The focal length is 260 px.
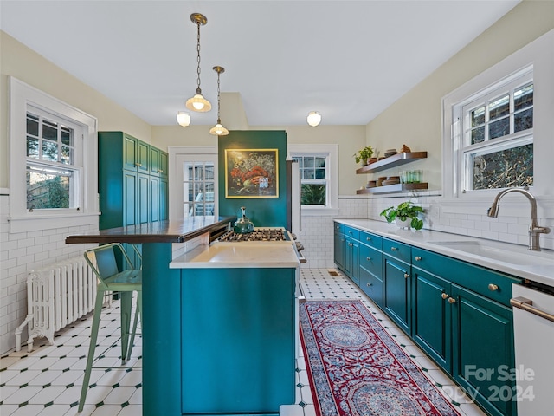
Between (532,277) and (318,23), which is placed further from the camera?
(318,23)

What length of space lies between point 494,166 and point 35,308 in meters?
4.18

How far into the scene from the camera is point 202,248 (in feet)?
6.27

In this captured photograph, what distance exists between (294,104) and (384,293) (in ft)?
9.23

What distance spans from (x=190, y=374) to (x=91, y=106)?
135 inches

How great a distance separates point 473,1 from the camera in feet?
6.30

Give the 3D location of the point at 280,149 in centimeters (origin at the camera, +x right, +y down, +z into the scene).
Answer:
(5, -78, 353)

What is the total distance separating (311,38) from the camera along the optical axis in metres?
2.36

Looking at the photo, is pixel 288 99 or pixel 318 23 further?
pixel 288 99

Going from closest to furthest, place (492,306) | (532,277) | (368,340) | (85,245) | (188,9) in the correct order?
(532,277) < (492,306) < (188,9) < (368,340) < (85,245)

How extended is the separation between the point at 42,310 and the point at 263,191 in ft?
8.22

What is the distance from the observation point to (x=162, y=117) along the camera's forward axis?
14.6ft

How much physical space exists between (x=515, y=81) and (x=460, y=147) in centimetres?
70

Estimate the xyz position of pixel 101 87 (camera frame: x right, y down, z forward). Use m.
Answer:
(-2.19, -1.51, 3.29)

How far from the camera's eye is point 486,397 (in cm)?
146

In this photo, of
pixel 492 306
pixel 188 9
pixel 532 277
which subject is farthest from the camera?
pixel 188 9

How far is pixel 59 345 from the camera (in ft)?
7.63

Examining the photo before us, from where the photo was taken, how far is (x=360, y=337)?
2408 mm

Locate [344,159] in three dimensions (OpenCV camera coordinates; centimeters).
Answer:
(127, -91, 498)

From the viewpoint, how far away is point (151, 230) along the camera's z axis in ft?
5.15

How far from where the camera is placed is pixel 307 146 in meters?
4.94

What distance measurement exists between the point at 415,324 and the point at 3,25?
13.6 ft

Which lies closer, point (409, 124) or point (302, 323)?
point (302, 323)
